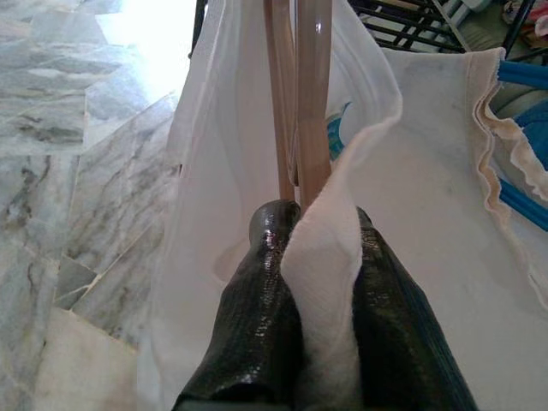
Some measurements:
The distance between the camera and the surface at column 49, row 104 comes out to 106.5 cm.
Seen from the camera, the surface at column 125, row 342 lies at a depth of 72.0 cm.
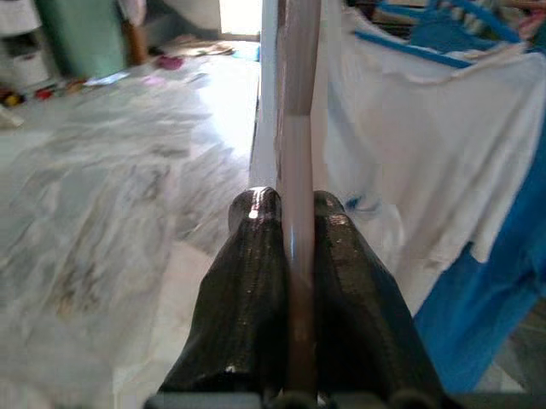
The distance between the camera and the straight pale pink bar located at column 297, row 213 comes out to 7.0 cm.
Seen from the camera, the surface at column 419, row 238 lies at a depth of 52.4 cm.
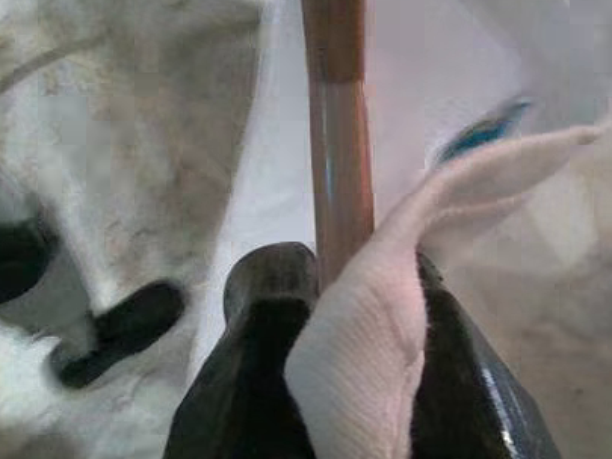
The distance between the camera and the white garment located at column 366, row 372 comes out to 5.7 cm.
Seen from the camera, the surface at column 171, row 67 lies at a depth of 93.2 cm.
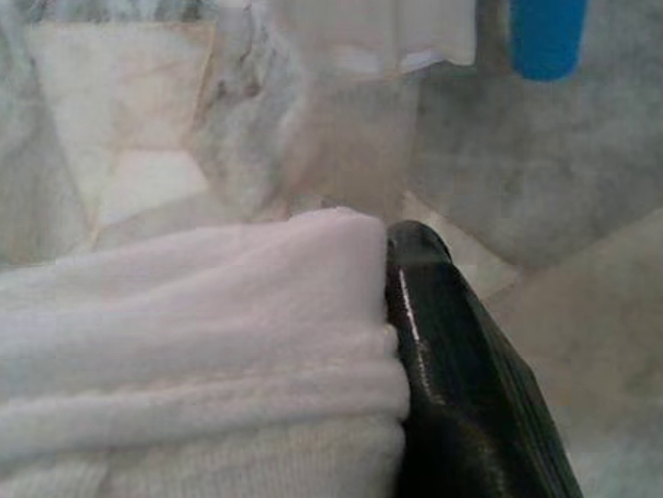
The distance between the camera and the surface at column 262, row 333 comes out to 6.4 cm.
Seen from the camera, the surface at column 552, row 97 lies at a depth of 71.2 cm.
